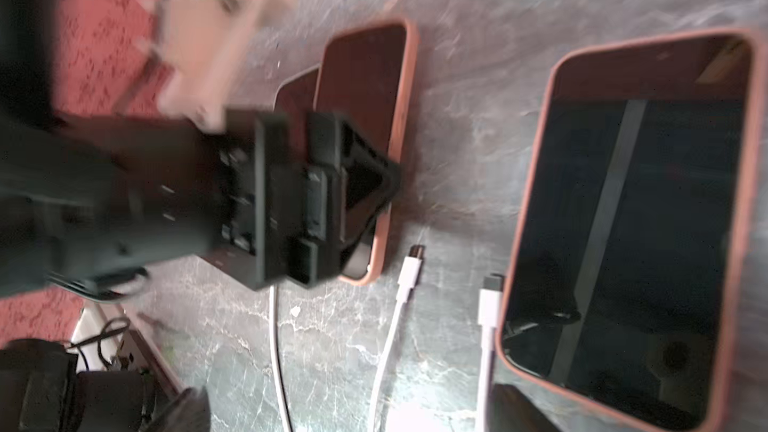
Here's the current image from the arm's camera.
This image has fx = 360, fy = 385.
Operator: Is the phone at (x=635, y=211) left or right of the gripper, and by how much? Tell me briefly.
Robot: Roughly 4.7 inches right.
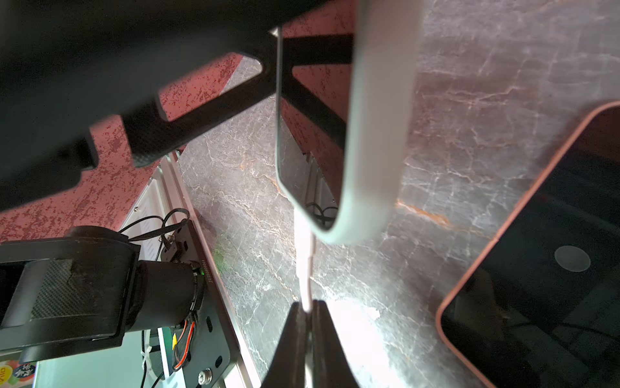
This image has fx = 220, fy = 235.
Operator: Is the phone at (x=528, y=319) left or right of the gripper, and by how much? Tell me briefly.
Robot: Roughly 4.3 inches right.
